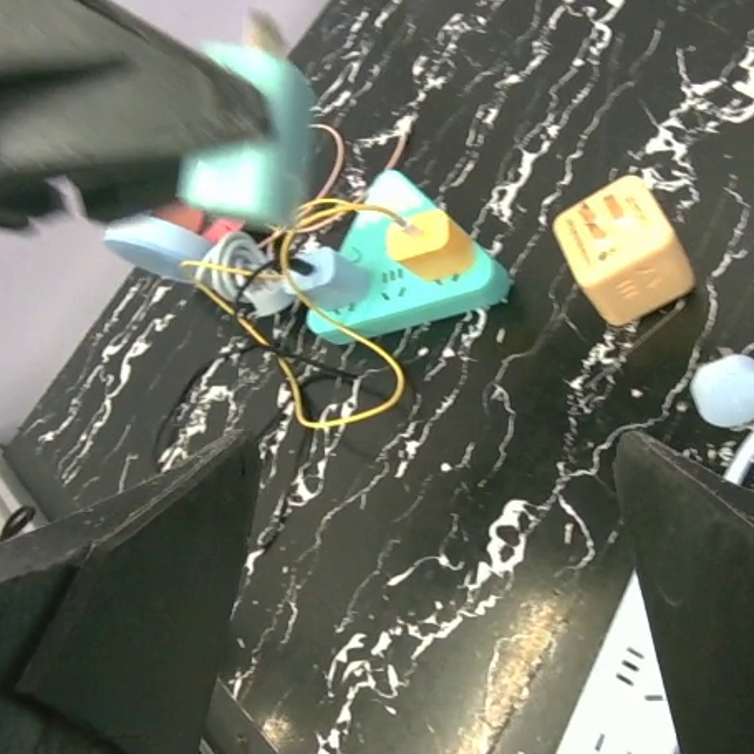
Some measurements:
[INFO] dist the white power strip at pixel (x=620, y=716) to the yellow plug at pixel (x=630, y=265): 22.0 cm.
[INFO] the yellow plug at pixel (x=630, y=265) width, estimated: 5.7 cm.
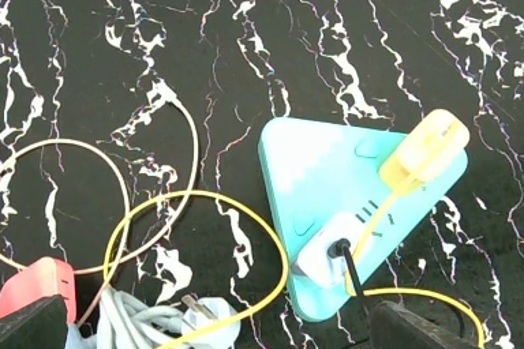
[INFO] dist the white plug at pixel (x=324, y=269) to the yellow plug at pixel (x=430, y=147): 9.2 cm.
